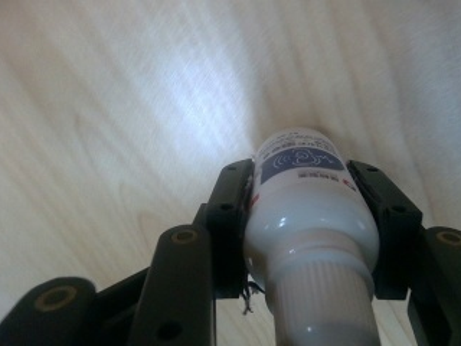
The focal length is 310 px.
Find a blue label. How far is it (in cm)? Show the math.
Location: (296, 157)
Edges: (263, 168), (334, 156)
Size in the image = sqrt((334 - 263)^2 + (168 - 156)^2) = 72 px
True size ≈ 2.0 cm
Distance from the camera = focal length * true size / size in the image = 310 * 2.0 / 72 = 8.6 cm
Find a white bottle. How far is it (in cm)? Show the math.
Location: (311, 234)
Edges: (245, 236), (378, 236)
Size in the image = 378 - 245 = 133 px
True size ≈ 3.1 cm
Distance from the camera = focal length * true size / size in the image = 310 * 3.1 / 133 = 7.2 cm
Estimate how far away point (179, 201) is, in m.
0.132
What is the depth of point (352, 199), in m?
0.073
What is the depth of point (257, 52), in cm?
10.6
